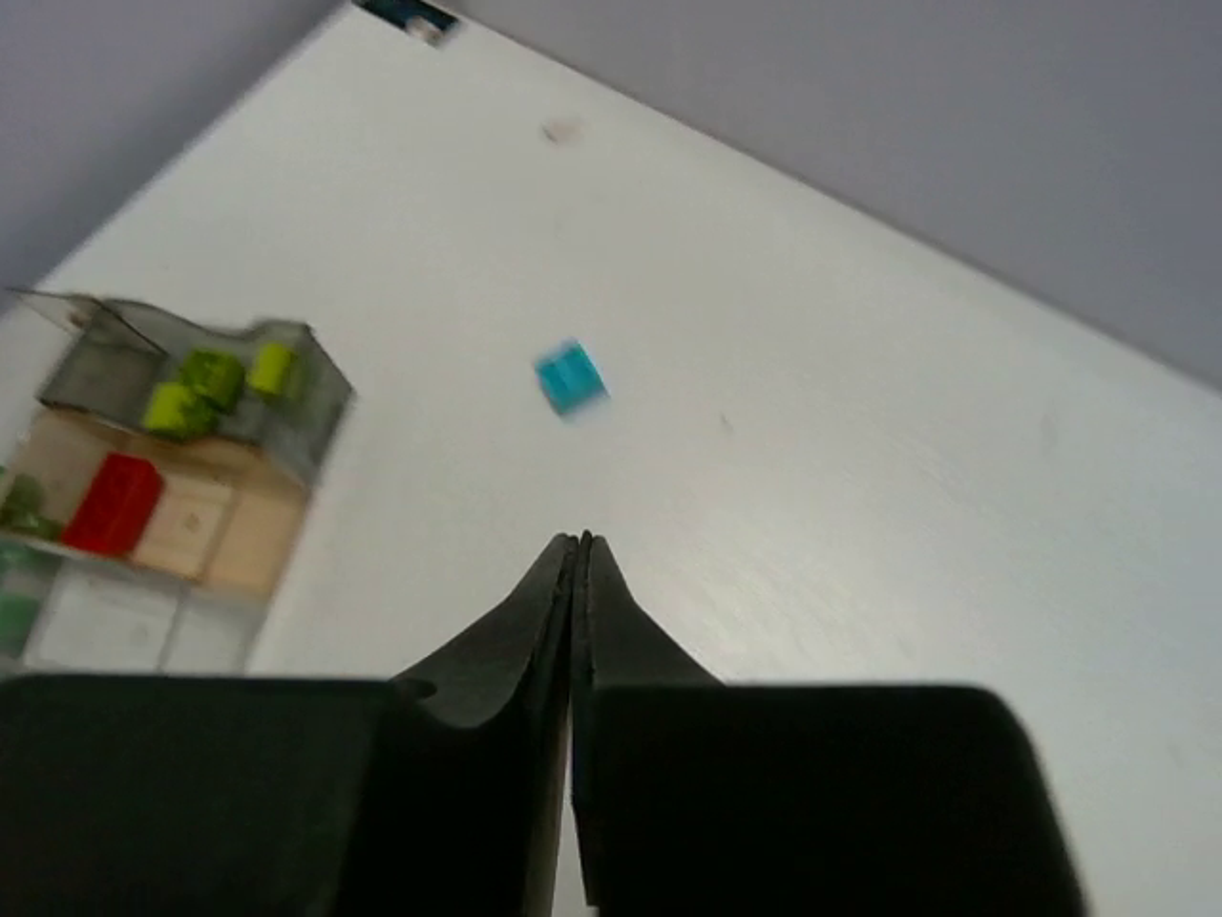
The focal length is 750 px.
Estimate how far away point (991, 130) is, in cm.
36.5
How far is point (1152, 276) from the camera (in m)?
0.368
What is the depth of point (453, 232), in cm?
52.3
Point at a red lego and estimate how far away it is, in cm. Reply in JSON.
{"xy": [107, 524], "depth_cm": 45.8}
